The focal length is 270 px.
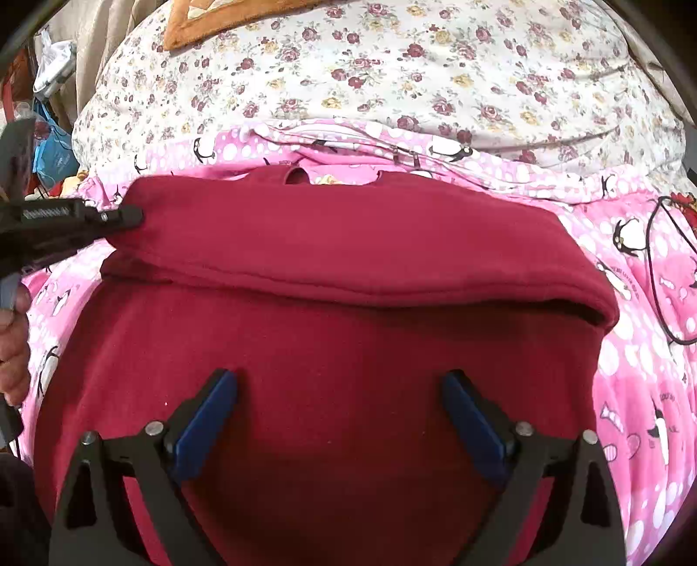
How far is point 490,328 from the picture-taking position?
11.9 cm

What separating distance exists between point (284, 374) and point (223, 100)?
0.427 metres

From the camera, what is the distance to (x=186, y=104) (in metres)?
0.330

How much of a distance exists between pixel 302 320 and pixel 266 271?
34mm

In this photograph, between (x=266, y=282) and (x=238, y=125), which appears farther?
(x=238, y=125)

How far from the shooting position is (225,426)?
100mm

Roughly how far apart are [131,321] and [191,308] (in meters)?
0.053

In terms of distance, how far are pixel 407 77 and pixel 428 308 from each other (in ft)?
1.043

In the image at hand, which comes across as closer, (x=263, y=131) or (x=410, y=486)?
(x=410, y=486)

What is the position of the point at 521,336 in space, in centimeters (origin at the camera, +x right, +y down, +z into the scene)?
(9.6, 2.0, 11.3)

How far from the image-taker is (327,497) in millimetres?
81

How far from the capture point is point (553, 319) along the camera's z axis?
11.6 cm

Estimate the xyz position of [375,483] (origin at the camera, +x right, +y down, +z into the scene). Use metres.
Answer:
(0.015, 0.071, 0.083)

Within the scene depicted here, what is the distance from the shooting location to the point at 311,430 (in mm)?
98

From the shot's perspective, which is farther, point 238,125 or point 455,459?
point 238,125

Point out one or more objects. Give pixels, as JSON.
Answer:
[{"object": "floral bedsheet", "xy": [392, 65]}, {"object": "pink penguin blanket", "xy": [645, 279]}]

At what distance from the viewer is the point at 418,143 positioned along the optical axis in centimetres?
25.3

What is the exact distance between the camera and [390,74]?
0.253m
